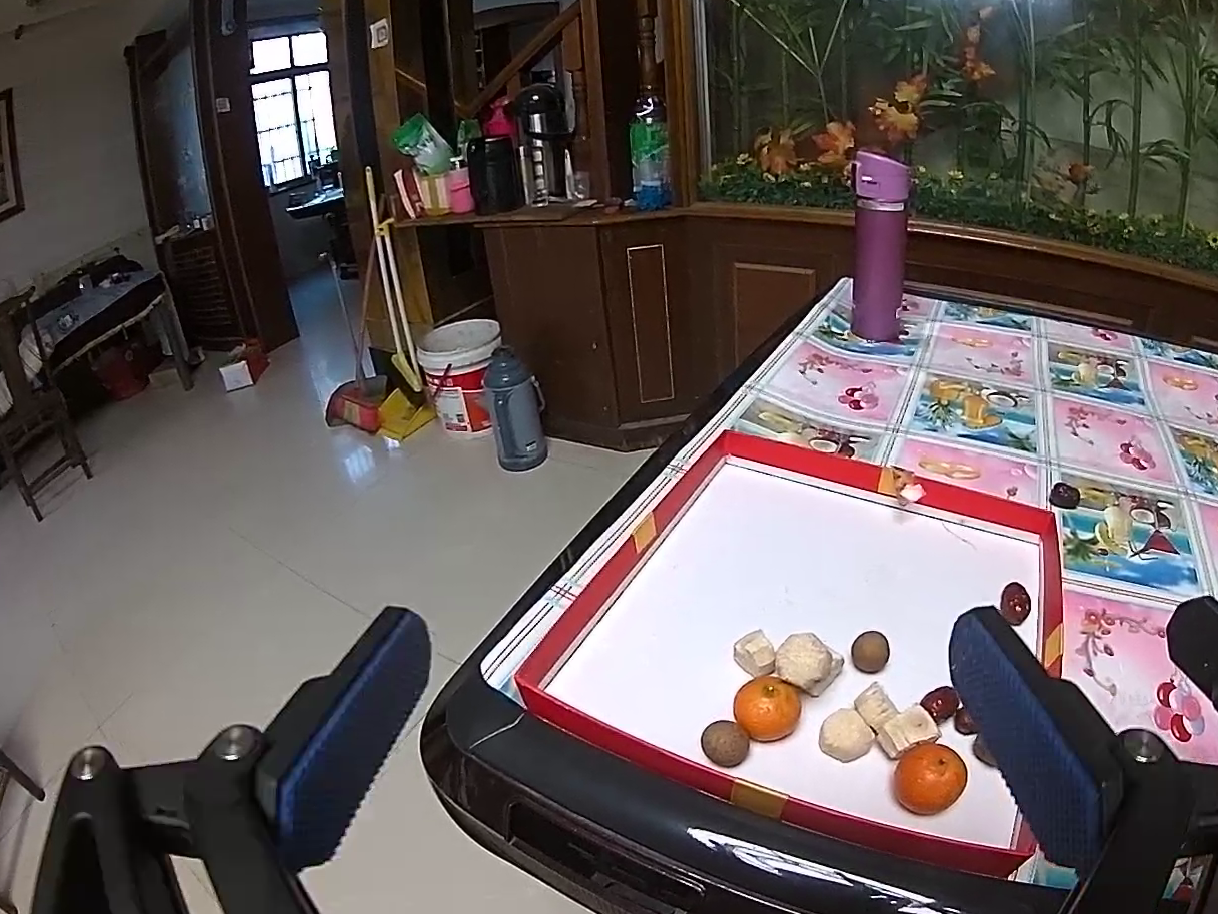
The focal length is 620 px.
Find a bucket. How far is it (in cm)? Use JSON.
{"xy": [456, 350], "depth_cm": 189.1}
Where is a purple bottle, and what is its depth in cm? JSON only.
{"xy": [880, 178], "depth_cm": 61.4}
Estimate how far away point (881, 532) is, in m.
0.411
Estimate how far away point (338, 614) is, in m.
1.315
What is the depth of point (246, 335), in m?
2.938
